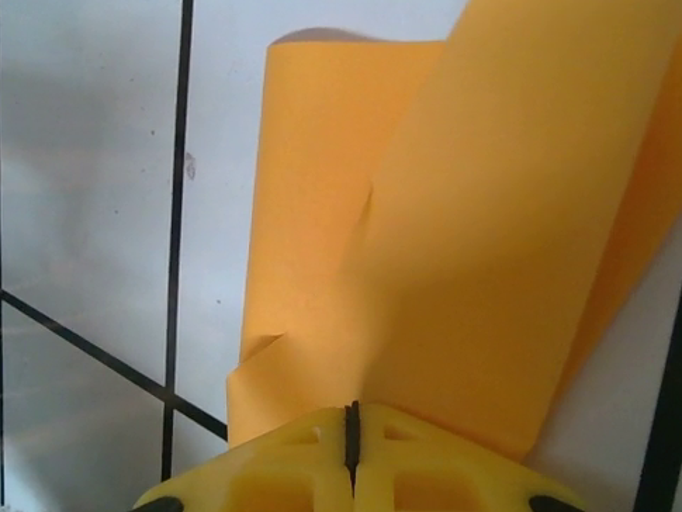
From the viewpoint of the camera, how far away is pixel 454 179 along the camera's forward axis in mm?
75

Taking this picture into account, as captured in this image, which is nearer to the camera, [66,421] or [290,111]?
[290,111]

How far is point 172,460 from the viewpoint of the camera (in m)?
0.136

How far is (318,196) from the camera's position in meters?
0.094

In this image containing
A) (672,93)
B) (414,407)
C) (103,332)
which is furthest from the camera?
(103,332)

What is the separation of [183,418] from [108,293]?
0.131 ft

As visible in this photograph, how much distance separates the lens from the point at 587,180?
66 millimetres

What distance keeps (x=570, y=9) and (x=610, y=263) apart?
31 millimetres

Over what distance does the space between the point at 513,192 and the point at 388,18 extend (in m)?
0.035

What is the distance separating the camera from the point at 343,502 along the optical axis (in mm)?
64

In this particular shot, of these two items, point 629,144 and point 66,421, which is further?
point 66,421

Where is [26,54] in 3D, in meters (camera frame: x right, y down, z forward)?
(-0.094, -0.060, 0.162)

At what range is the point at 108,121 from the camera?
0.138 meters

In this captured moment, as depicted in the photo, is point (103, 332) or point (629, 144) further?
point (103, 332)

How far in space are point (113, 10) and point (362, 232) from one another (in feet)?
0.305

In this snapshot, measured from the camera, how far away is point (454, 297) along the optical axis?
0.257 ft

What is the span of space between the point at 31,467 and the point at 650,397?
19.6 cm

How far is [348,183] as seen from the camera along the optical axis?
3.57 inches

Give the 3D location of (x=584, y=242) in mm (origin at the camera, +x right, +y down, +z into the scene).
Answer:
(30, -2, 68)

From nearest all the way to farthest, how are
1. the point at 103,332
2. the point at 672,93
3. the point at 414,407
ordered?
1. the point at 672,93
2. the point at 414,407
3. the point at 103,332

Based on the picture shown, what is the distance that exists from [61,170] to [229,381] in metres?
0.086

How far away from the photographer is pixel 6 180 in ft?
0.589

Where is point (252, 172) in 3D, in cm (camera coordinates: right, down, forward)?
(-1.7, -1.6, 10.8)
